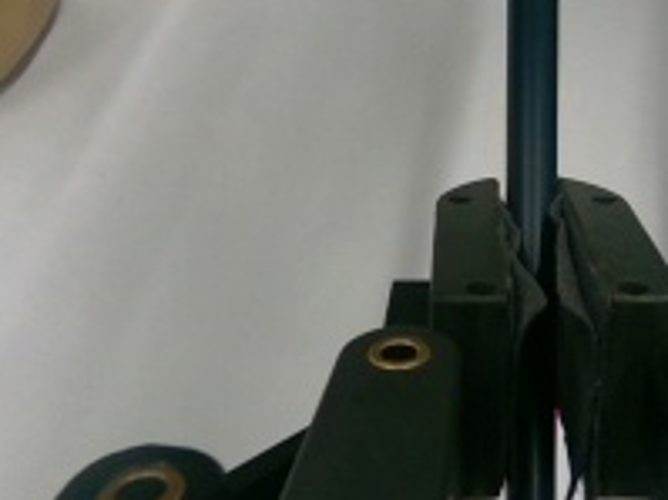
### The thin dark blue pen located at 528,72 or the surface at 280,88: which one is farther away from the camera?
the surface at 280,88

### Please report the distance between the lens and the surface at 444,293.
83 mm

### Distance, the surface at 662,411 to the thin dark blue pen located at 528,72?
53 mm

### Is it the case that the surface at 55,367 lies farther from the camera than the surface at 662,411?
yes

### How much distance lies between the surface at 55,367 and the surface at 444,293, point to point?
127 mm

